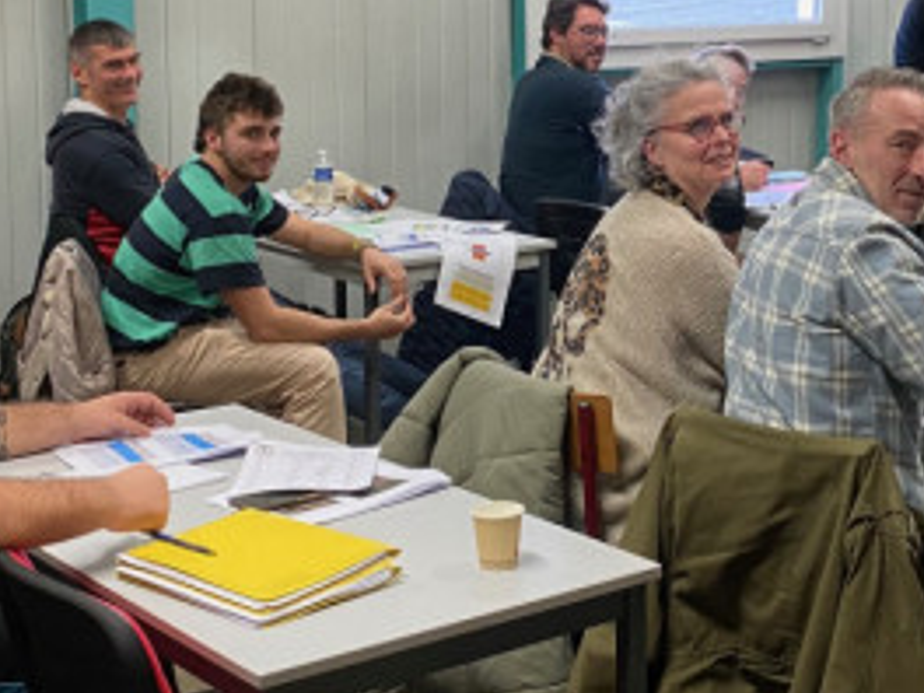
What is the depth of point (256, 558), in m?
2.48
